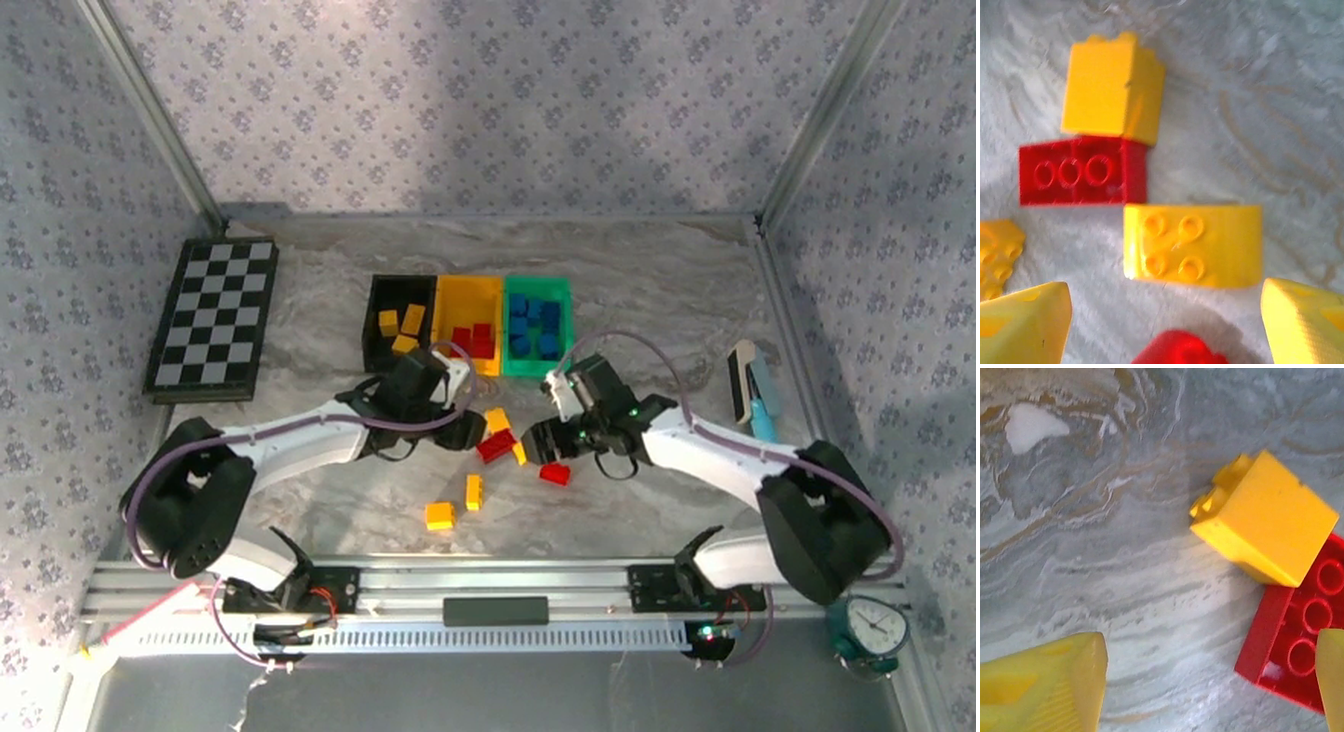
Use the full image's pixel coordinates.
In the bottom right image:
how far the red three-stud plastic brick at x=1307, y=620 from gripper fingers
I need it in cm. 6.0
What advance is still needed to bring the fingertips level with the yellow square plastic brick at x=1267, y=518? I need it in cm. 4.4
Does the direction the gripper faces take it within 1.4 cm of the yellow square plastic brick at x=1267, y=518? nope
